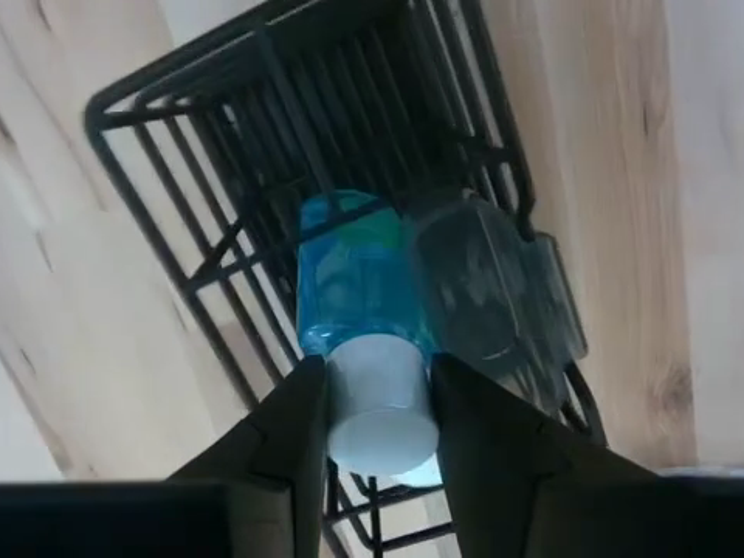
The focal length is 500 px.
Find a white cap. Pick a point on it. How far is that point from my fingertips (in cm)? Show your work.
Where the fingertips would meet: at (383, 371), depth ≈ 11.0 cm
White cap: at (383, 425), depth ≈ 9.3 cm
Forward = object depth - fingertip depth = 9.3 - 11.0 = -1.7 cm
Right of the fingertips ≈ -0.1 cm
Down from the fingertips ≈ 0.7 cm
Straight-line distance = sqrt(forward^2 + right^2 + down^2) = sqrt((-1.7)^2 + (-0.1)^2 + 0.7^2) = 1.8 cm
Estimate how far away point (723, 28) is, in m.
0.18
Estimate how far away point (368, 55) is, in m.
0.18
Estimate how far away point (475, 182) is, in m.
0.20
